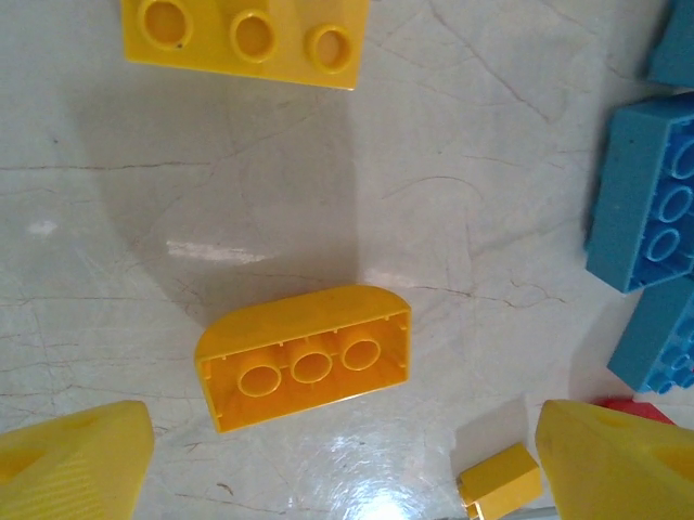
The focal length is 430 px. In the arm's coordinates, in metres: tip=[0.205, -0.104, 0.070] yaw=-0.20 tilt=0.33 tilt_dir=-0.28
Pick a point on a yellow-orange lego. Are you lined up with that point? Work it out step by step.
Yellow-orange lego: at (273, 360)
Going straight down, the gripper lands at: (302, 327)
Offset right in the picture ~ -0.009 m
Offset up in the picture ~ -0.010 m
Picture right, in the arm's axes = (cos(yaw), sin(yaw)) = (cos(-0.20), sin(-0.20)) = (0.980, -0.199)
Picture up, in the arm's axes = (-sin(yaw), cos(yaw)) = (0.199, 0.980)
Move = offset right * picture right + offset up * picture up = -0.009 * (0.980, -0.199) + (-0.010) * (0.199, 0.980) = (-0.011, -0.008) m
Target = tip + move = (0.205, -0.104) + (-0.011, -0.008) = (0.194, -0.112) m
Distance to move = sqrt((-0.011)**2 + (-0.008)**2) = 0.014 m
Lined up (within 0.02 m)? 0.014 < 0.02, so yes
